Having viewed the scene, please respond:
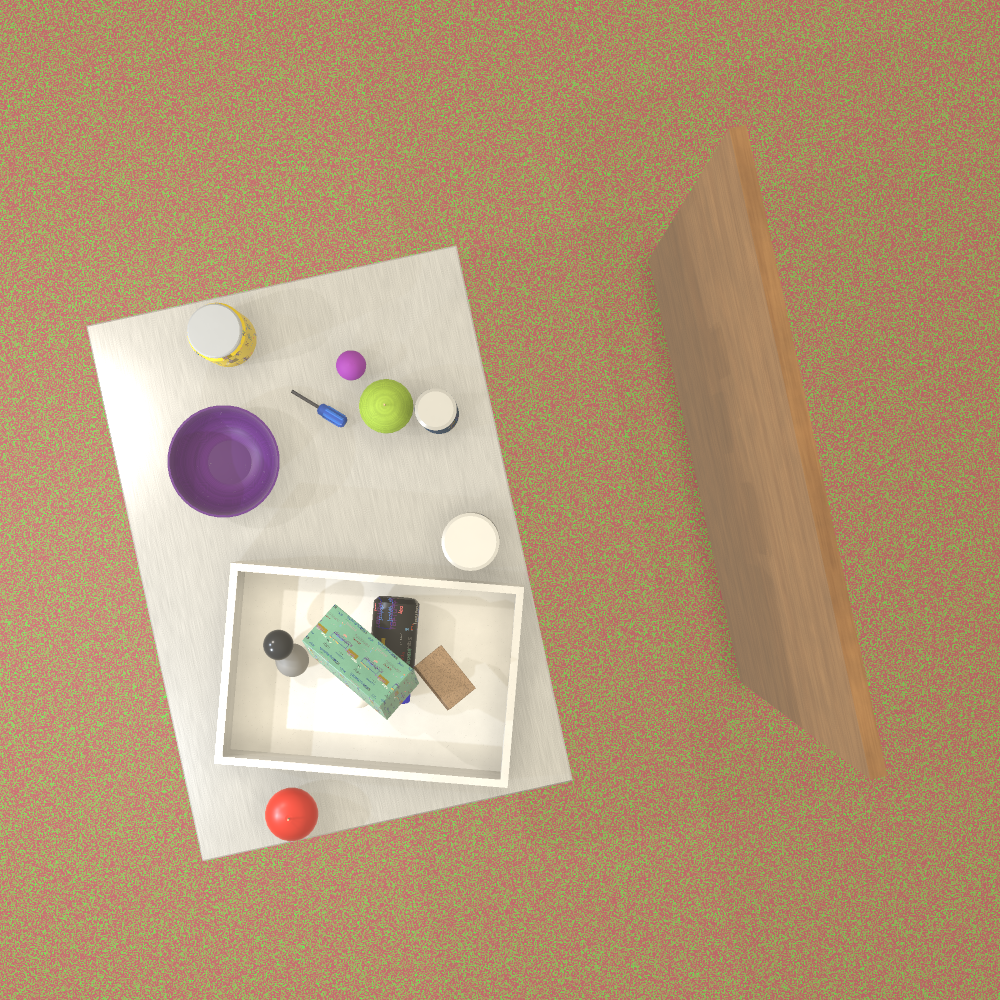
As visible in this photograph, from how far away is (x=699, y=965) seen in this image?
319.4cm

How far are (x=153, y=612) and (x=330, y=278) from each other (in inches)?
19.81

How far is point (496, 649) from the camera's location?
2.449 metres

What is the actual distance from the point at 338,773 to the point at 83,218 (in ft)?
4.202

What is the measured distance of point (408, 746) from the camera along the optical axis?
2.449 meters

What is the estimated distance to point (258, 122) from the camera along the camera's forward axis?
3.195 m

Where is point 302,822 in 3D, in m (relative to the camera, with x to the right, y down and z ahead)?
(-0.256, 0.419, 2.392)

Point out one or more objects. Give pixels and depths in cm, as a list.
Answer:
- box [444, 677]: 238.0 cm
- bowl [223, 461]: 244.8 cm

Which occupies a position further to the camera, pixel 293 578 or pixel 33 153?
pixel 33 153

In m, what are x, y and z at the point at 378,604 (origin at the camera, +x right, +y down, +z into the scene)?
(-0.158, 0.136, 2.399)

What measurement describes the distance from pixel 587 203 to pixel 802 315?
1.379 feet

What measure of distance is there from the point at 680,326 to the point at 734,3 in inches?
25.47

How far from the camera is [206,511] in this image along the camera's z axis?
7.866 feet

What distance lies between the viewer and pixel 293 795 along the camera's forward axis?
240.0cm

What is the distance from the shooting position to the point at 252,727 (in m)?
2.449

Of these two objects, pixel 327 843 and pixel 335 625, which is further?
pixel 327 843

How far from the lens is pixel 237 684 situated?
96.42 inches

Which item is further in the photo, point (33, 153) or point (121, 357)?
point (33, 153)
